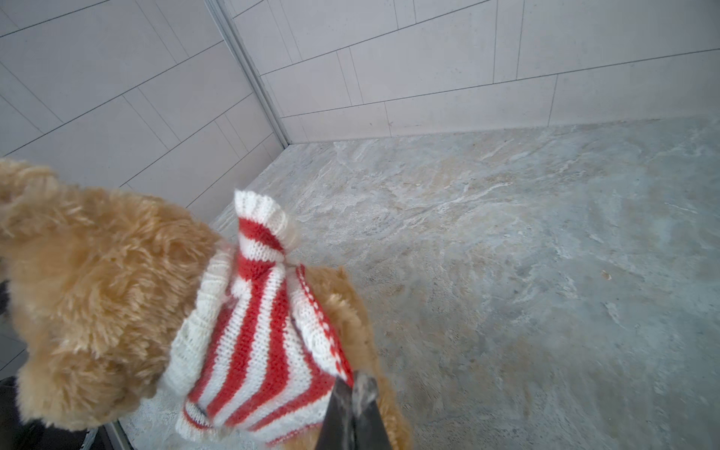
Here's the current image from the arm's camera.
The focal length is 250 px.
What's the depth of the spot at (456, 357) in this frame?
Options: 27.0 cm | 14.7 cm
Answer: 27.0 cm
What's the depth of the spot at (114, 29) in this frame?
Options: 54.4 cm | 33.0 cm
Answer: 54.4 cm
What's the depth of the spot at (554, 345) in this frame?
Options: 24.7 cm | 10.6 cm | 7.0 cm | 16.2 cm
Answer: 24.7 cm
What's the depth of the spot at (66, 29) in this frame?
Options: 103.3 cm | 49.5 cm | 215.5 cm
Answer: 49.5 cm
